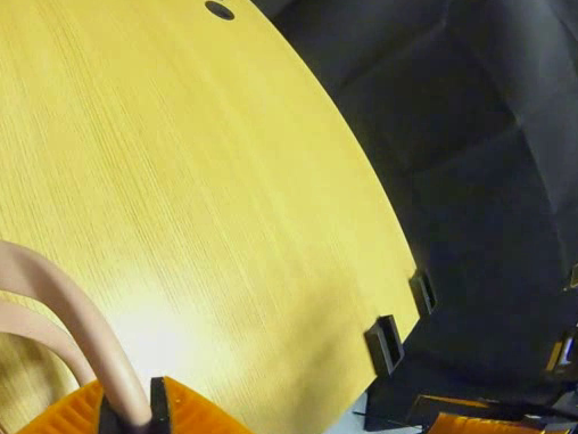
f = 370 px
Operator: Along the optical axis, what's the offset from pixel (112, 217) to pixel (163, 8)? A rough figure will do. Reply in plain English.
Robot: That's about 15 centimeters.
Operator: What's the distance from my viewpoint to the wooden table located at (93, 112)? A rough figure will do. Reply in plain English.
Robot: Roughly 27 centimeters from the viewpoint.
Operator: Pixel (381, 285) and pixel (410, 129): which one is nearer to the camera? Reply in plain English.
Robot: Pixel (381, 285), I think.
